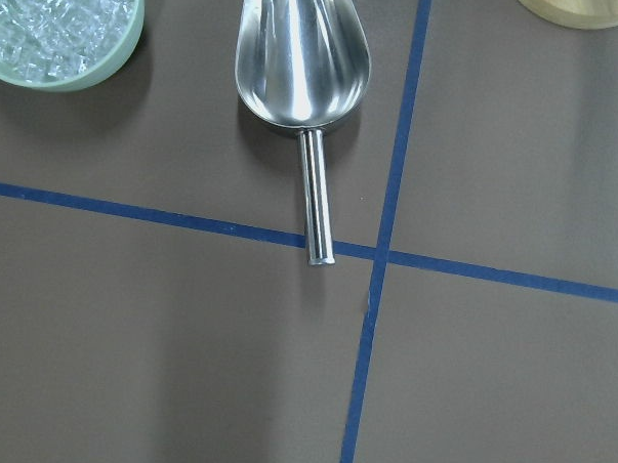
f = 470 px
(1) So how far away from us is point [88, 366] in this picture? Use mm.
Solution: 365 mm
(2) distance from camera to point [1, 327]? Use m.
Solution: 0.368 m
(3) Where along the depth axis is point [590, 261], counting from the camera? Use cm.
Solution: 36.5 cm
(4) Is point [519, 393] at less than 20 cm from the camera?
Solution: no
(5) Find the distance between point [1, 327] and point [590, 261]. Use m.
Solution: 0.460 m
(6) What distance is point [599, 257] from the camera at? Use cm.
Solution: 36.5 cm
